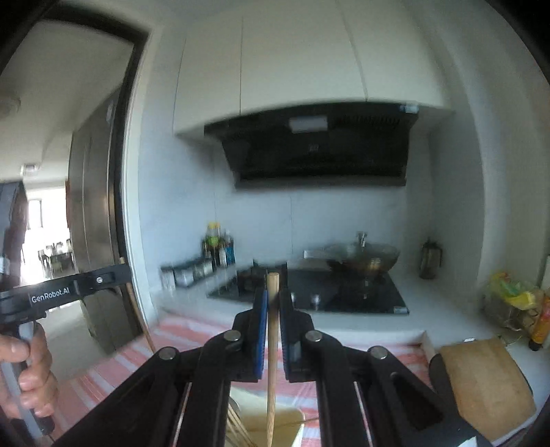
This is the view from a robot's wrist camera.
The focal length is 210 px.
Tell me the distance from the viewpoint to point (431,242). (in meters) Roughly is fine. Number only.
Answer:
0.80
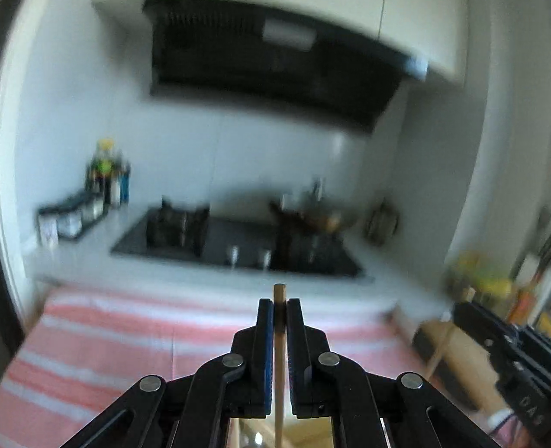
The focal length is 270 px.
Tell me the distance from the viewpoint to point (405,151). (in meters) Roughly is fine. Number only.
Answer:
1.06
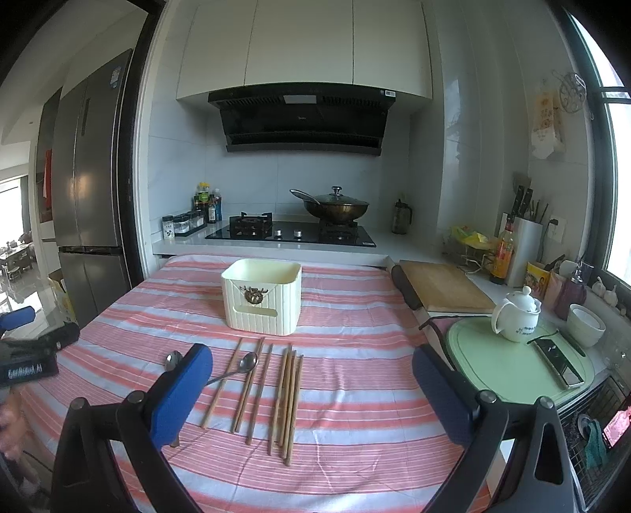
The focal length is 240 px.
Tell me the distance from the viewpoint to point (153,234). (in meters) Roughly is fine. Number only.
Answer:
0.94
